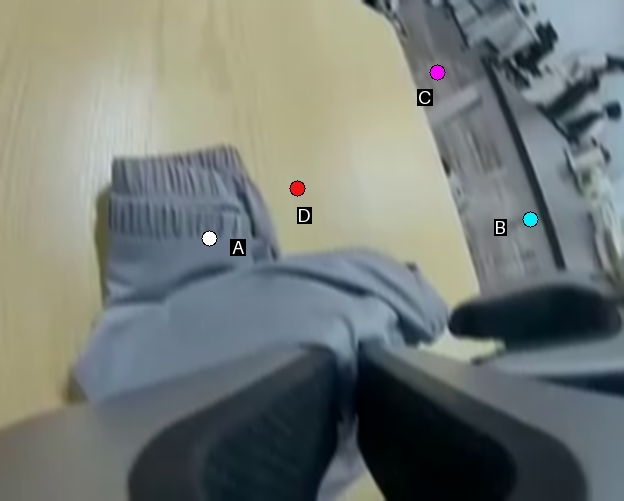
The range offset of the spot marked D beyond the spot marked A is 7.3 cm.
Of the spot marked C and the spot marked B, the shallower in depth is the spot marked B.
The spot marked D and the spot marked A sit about 10.2 cm from each other.
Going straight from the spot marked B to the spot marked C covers 246.2 cm.
